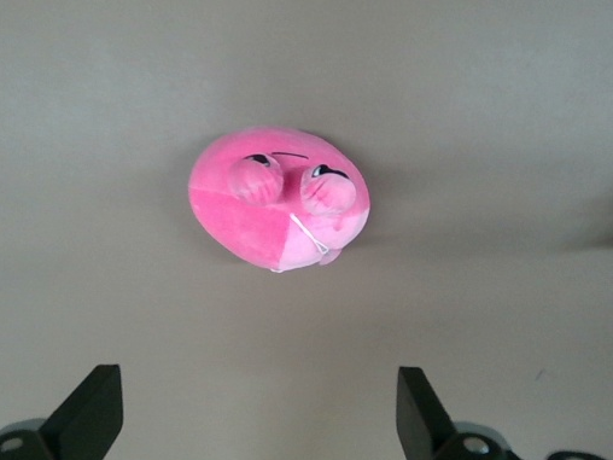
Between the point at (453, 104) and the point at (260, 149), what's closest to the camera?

the point at (260, 149)

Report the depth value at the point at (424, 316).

about 618mm

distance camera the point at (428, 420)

about 120mm

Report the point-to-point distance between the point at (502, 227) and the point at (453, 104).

about 168mm

